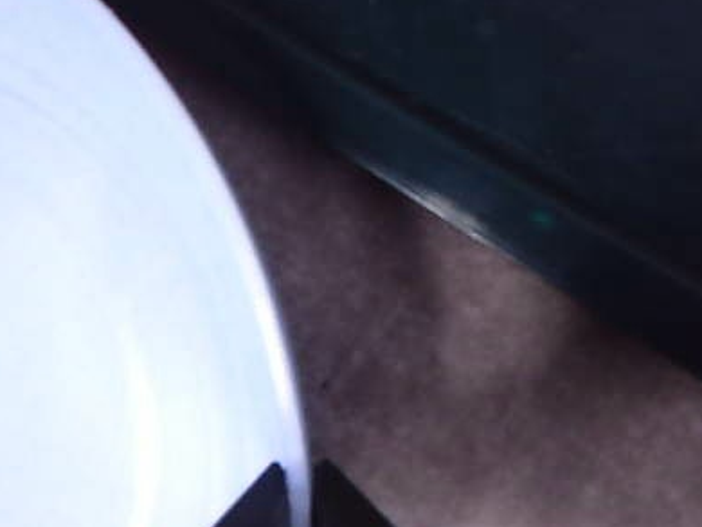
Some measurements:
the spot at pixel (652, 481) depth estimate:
11.9 centimetres
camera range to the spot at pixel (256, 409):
12.5 centimetres
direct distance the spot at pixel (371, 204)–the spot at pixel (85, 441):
6.7 centimetres
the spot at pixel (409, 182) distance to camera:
12.4 centimetres
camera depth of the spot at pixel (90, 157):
13.6 centimetres
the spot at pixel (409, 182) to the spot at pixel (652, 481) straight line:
5.6 centimetres
